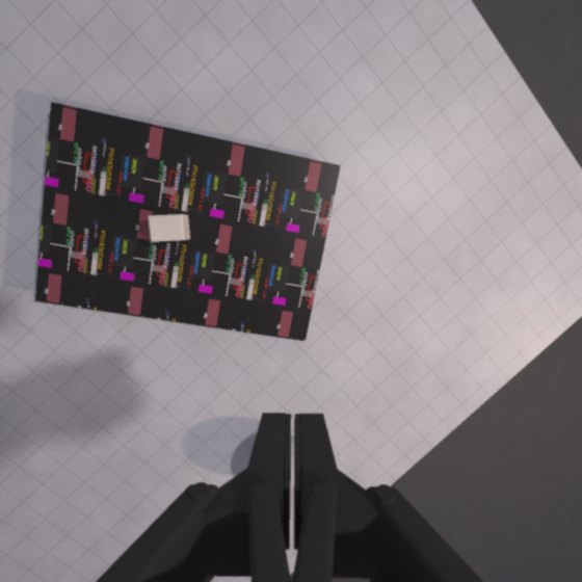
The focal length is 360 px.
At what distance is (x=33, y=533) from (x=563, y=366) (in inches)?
53.49

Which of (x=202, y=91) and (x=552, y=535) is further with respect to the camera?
(x=552, y=535)

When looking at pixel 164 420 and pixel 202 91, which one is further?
pixel 164 420

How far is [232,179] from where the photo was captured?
1.067 feet

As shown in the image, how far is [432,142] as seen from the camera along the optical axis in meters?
0.363

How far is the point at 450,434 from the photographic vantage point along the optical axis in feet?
3.742

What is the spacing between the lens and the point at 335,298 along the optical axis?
38.0 cm

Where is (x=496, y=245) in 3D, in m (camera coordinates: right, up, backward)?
(0.220, 0.048, -0.390)

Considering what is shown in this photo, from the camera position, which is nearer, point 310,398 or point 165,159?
point 165,159

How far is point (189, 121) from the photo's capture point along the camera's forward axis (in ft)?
1.100

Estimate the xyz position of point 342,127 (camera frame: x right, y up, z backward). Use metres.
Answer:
(0.050, 0.158, -0.351)

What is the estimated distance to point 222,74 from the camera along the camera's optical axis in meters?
0.332

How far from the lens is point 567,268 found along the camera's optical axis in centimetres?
40.4

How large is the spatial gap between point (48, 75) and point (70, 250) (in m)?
0.153

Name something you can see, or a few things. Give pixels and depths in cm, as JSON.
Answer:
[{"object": "block", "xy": [168, 228], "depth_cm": 29.6}, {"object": "book", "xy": [226, 206], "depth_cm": 32.9}]

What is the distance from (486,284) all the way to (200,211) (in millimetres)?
310

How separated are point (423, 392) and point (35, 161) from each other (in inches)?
17.77

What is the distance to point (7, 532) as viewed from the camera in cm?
38.6
